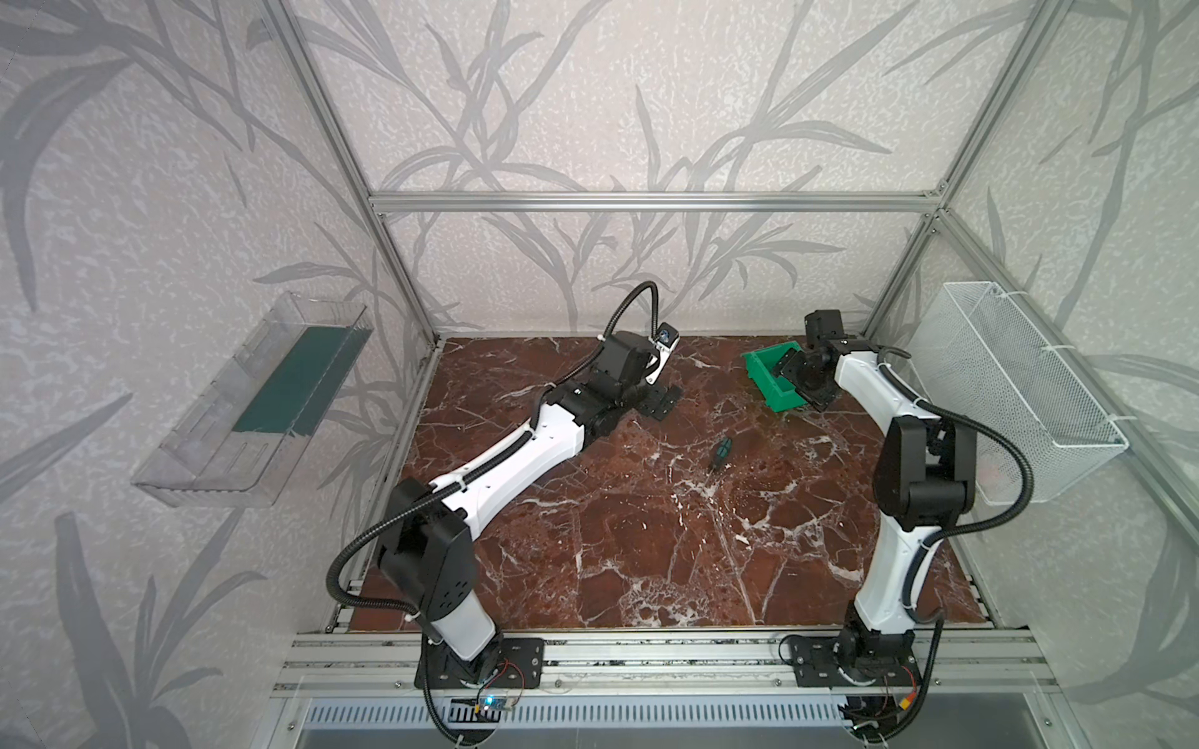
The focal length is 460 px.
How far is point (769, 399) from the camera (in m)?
1.060
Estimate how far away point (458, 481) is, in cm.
46.2
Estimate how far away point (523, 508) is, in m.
0.928
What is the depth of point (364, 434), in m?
0.987
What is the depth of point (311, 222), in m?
0.828
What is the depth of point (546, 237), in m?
1.052
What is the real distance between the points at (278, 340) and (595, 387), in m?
0.534
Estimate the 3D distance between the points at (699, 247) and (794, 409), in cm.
44.6
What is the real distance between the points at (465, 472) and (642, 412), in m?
0.336
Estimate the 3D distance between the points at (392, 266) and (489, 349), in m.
0.298
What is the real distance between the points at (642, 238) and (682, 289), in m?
0.185
